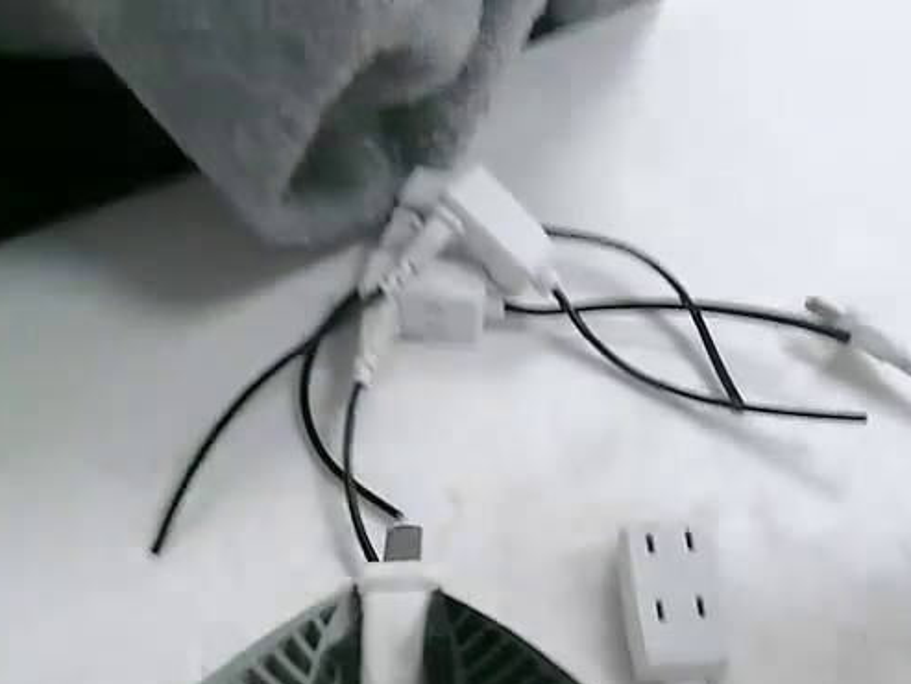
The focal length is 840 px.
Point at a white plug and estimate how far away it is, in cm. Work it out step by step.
Position in the image: (675, 627)
Opposite edges: (626, 619), (721, 607)
Apparent size = sqrt((721 - 626)^2 + (619 - 607)^2) = 96 px
Actual size ≈ 2.6 cm
Distance from the camera = focal length * actual size / apparent size = 840 * 2.6 / 96 = 22.8 cm
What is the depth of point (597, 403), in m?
0.281
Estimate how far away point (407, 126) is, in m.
0.298
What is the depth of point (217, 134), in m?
0.241
